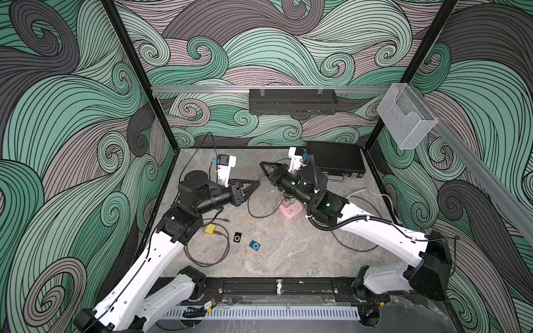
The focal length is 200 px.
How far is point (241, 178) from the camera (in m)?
1.10
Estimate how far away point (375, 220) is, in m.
0.47
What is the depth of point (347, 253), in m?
0.84
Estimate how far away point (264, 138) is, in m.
1.22
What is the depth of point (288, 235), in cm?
89.1
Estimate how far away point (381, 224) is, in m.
0.47
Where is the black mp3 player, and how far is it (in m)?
(237, 237), 0.873 m
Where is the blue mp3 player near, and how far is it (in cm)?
(254, 245), 85.2 cm
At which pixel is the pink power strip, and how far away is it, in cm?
(291, 212), 93.1 cm
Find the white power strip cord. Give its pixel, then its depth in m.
(395, 216), 0.982 m
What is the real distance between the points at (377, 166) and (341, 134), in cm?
28.1
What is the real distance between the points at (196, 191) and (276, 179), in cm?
22.6
